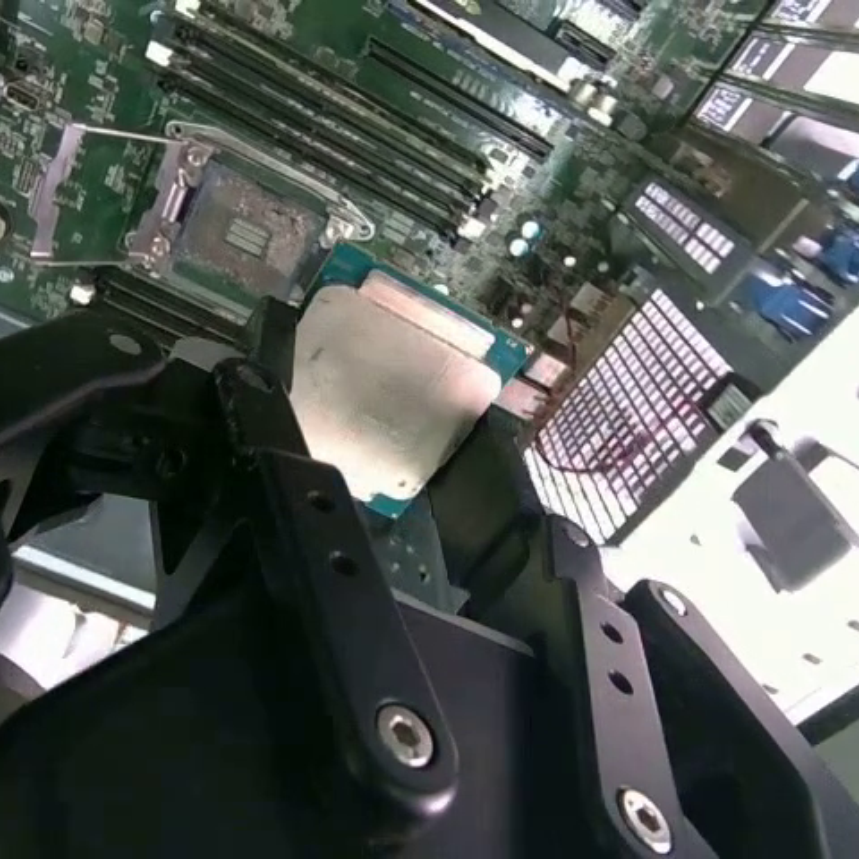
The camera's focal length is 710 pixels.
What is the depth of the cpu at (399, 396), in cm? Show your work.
True span ≈ 4.2 cm
Opposite edges: (296, 335), (464, 435)
Span in pixels = √((464 − 296)² + (435 − 335)²) = 196 px
Distance = focal length × true span ÷ span in pixels = 710 × 4.2 ÷ 196 = 15.2 cm
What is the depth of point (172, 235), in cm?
33.1
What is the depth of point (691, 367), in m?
0.255
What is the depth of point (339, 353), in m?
0.143
